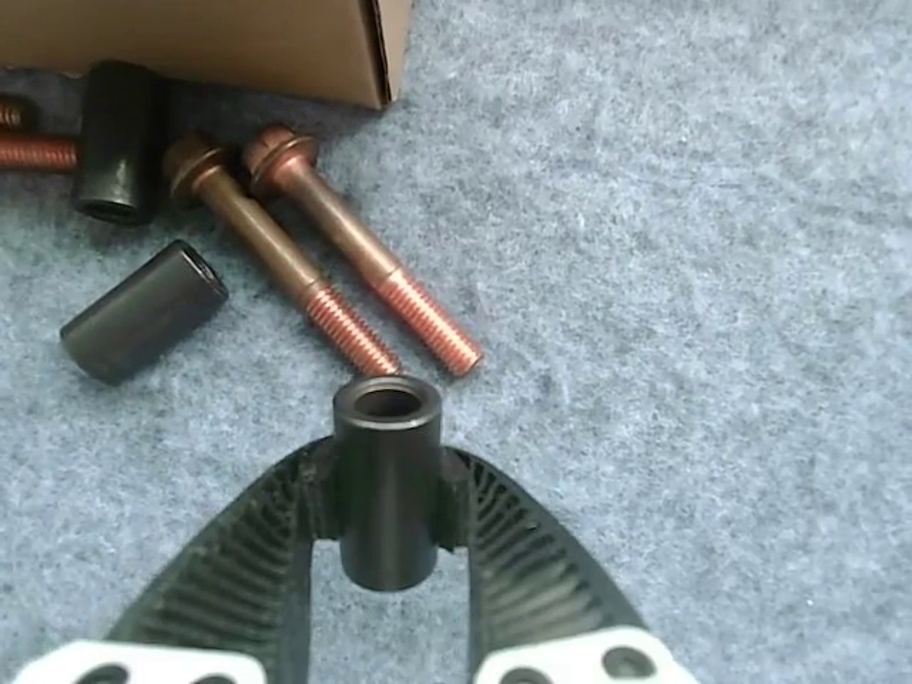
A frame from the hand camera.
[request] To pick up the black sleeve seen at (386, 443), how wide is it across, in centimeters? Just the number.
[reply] 1.7
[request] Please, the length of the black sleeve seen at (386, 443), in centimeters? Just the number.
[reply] 3.8
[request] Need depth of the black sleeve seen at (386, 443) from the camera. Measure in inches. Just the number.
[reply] 4.1
